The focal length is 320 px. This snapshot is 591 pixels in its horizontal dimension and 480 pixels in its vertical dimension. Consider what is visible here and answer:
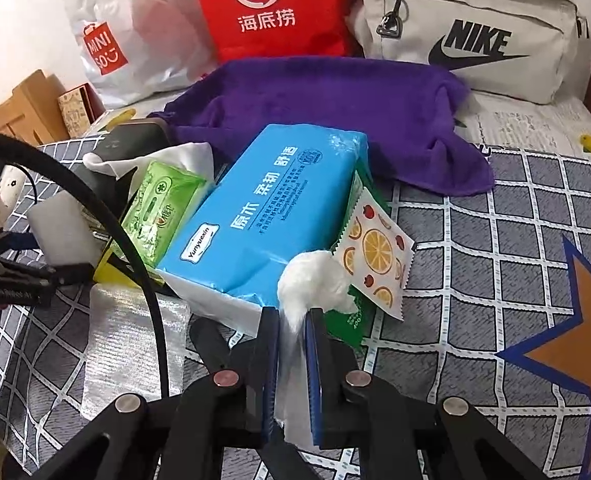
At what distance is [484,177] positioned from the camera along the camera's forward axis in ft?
0.771

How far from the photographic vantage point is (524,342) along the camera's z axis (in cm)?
15.2

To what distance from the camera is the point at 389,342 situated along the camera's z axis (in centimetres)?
17.6

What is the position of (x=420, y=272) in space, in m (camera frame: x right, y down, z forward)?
(0.085, 0.022, 0.203)

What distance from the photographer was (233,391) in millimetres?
73

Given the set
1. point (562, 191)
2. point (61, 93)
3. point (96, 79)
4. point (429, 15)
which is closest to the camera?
point (562, 191)

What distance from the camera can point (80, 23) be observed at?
0.348m

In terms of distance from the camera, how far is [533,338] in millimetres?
152

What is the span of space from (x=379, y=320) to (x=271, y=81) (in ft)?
1.227

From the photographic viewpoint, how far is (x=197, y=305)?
7.47 inches

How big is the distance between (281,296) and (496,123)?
33.6 cm

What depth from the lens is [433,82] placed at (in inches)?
12.25

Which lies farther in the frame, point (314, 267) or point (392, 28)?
point (392, 28)

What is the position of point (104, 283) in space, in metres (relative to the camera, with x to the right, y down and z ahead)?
(-0.145, 0.034, 0.207)

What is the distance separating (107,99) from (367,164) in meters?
0.562

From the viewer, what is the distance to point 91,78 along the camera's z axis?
460 mm

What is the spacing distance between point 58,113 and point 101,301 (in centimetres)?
96.0

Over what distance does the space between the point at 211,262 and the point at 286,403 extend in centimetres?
8.4

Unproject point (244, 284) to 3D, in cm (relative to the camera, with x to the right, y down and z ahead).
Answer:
(-2.5, 2.2, 15.7)

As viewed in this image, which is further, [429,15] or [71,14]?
[71,14]

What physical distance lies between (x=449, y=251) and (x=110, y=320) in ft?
0.824

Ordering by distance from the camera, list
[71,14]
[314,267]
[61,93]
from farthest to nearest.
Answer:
[61,93]
[71,14]
[314,267]

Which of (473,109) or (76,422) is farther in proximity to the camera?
(473,109)
